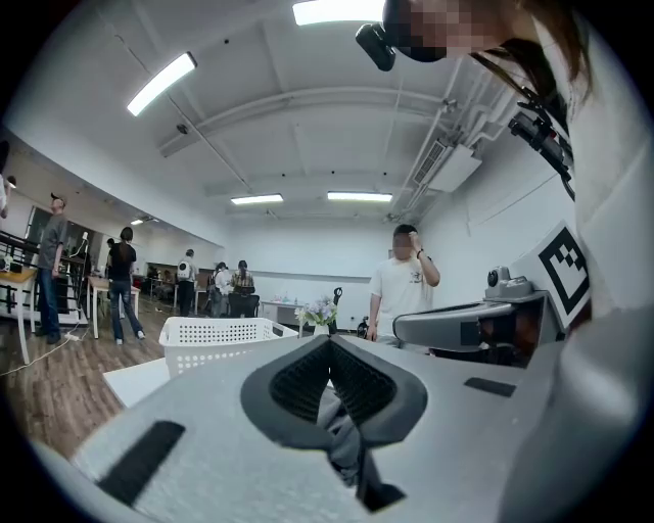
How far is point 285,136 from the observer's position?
7.047 feet

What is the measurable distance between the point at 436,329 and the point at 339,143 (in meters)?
3.00

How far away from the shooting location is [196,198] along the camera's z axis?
10.075ft

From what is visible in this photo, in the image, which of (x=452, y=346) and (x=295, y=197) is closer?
(x=452, y=346)

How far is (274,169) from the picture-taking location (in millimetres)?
2922

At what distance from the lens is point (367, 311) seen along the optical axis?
12.532 ft

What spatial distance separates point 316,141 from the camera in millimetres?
2249

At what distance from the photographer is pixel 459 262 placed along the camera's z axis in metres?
2.34

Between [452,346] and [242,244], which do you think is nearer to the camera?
[452,346]

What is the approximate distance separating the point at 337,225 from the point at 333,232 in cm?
24.0

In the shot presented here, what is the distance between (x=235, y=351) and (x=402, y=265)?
3.955 feet

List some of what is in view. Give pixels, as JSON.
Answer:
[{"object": "basket", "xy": [215, 343]}]

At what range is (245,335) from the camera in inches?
20.11

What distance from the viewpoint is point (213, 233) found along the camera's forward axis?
384.2cm

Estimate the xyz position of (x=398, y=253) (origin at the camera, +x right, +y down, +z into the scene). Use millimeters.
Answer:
(585, -58, 1196)

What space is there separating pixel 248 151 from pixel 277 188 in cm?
109.8

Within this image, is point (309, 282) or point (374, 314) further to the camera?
point (309, 282)

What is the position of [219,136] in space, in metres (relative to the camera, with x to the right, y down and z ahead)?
(-1.893, -2.205, 1.947)
